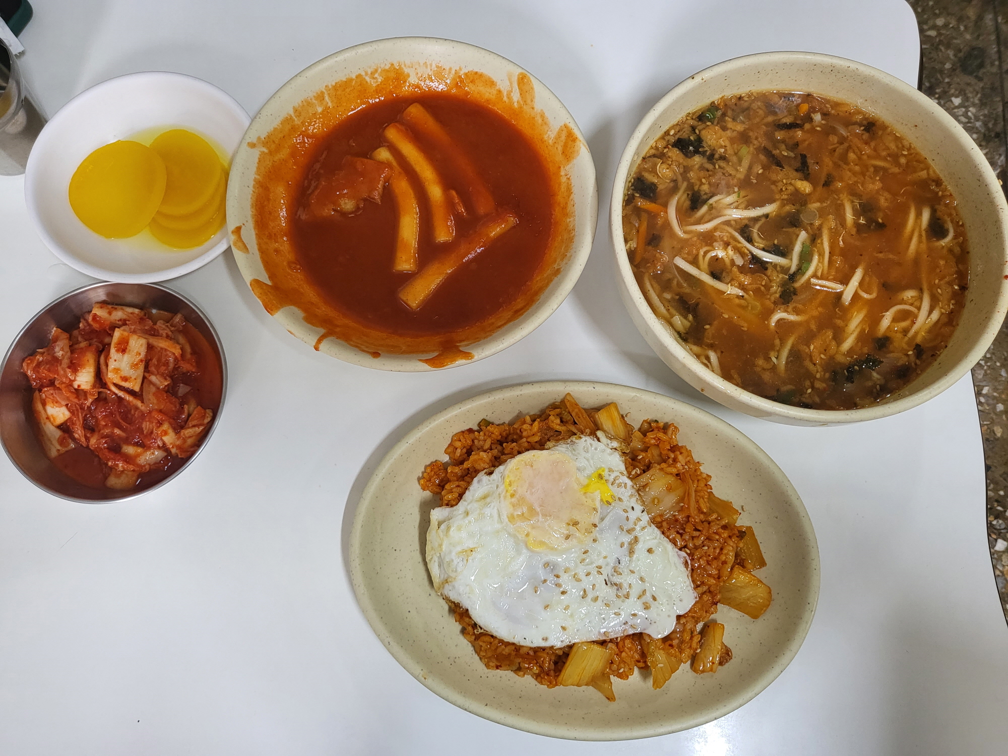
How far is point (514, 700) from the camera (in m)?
0.375
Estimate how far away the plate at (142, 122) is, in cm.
45.0
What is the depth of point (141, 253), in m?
0.432
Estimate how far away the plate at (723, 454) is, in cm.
39.8
